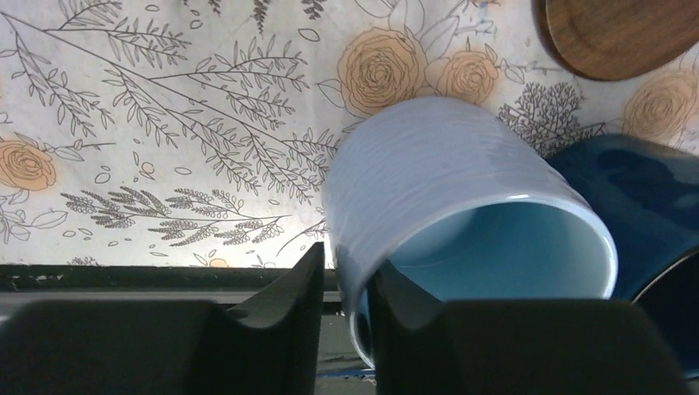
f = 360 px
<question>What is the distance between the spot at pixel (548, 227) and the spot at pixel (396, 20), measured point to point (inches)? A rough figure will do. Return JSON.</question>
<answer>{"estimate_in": 4}</answer>
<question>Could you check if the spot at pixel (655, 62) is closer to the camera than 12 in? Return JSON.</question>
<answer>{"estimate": true}</answer>
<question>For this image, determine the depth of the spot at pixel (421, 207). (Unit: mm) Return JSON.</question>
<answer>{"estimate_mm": 105}</answer>
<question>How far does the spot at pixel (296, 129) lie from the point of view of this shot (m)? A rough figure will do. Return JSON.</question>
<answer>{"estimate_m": 0.17}</answer>
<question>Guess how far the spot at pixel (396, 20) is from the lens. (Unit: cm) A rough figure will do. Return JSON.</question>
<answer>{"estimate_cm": 15}</answer>
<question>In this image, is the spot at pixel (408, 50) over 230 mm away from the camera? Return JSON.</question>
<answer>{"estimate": false}</answer>
